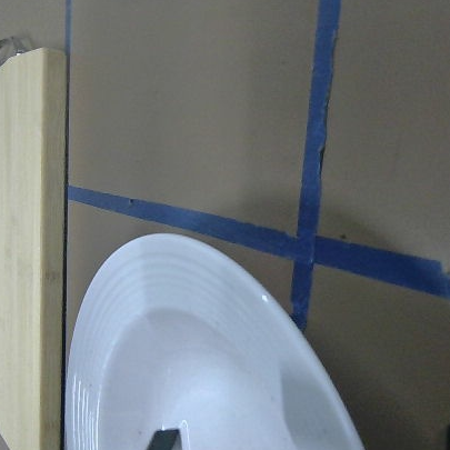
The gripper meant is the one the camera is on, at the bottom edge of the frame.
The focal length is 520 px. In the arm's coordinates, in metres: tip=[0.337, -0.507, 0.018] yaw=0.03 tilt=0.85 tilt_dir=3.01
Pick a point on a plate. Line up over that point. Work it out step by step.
Plate: at (183, 343)
Where the gripper would land: (351, 432)
Error right in the image: about -0.076 m
Error up in the image: about 0.024 m
Image right, in the arm's axes = (cos(yaw), sin(yaw)) = (cos(0.03), sin(0.03)) = (1.000, 0.030)
Image up, in the arm's axes = (-sin(yaw), cos(yaw)) = (-0.030, 1.000)
Move = error right * image right + error up * image up = -0.076 * (1.000, 0.030) + 0.024 * (-0.030, 1.000) = (-0.077, 0.022) m
Target = tip + move = (0.337, -0.507) + (-0.077, 0.022) = (0.260, -0.485) m
Length of the move = sqrt((-0.077)^2 + 0.022^2) = 0.080 m
Lined up before moving (within 0.02 m)? 0.080 >= 0.02, so no
